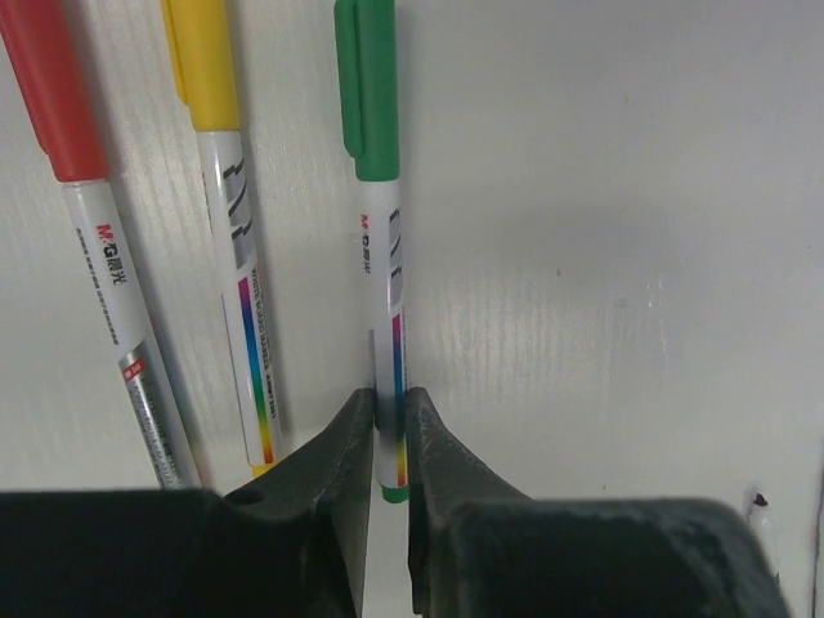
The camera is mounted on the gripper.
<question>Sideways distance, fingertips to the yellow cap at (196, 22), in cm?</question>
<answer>Left by 4.0 centimeters.</answer>
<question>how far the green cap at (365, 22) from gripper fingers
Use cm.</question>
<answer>9.7 centimeters.</answer>
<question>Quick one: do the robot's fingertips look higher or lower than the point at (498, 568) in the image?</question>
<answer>Higher.</answer>
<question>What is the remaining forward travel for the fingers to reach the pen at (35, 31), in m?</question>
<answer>0.032 meters.</answer>
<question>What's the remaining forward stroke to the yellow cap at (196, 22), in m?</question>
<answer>0.037 meters.</answer>
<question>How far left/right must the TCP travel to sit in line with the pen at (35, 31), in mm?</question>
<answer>Left by 71 millimeters.</answer>
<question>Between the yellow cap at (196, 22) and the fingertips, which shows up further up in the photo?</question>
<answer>The yellow cap at (196, 22).</answer>
